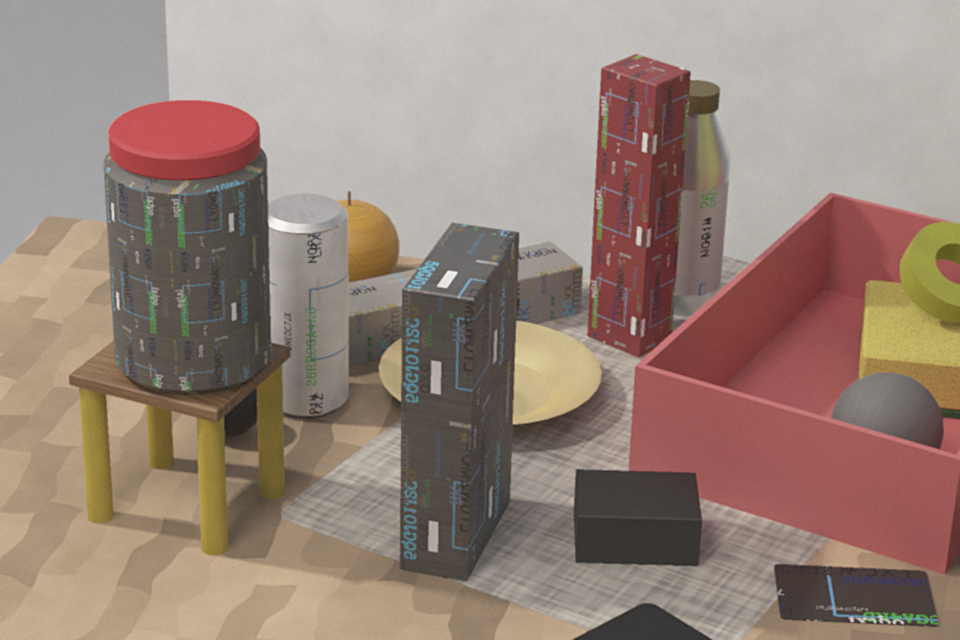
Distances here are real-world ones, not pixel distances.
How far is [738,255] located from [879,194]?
131 mm

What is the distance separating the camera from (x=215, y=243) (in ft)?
3.88

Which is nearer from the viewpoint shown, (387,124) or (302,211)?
(302,211)

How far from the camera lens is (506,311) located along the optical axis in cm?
123.2

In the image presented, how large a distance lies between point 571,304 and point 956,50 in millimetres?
448

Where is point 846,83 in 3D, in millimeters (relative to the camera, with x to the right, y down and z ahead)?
(296, -191, 1803)

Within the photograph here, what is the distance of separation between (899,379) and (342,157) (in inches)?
28.89

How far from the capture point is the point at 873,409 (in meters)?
1.30

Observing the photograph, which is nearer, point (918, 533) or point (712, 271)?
point (918, 533)

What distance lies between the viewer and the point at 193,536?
127.5 centimetres

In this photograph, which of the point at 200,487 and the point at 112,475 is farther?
the point at 112,475

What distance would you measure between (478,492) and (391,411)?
0.19m

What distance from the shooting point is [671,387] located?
1304mm

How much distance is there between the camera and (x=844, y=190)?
6.050 ft

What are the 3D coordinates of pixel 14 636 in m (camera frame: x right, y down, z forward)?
(-0.247, 0.168, 1.184)

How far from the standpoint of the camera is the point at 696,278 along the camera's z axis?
1523 millimetres

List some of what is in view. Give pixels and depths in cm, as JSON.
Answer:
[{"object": "card", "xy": [854, 595], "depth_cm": 123.6}]

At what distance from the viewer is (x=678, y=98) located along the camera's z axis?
55.65 inches
